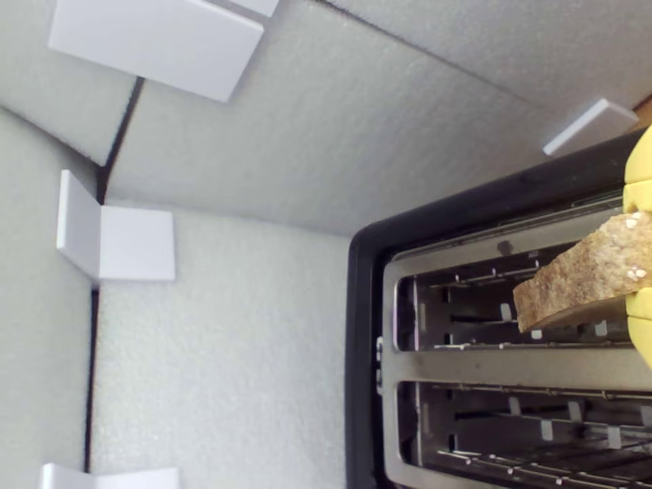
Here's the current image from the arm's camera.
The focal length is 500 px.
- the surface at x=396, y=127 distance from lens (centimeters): 44
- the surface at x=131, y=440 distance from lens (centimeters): 36
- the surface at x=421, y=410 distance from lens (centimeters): 36
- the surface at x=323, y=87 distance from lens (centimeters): 39
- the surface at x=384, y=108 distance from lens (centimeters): 42
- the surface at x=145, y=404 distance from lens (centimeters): 38
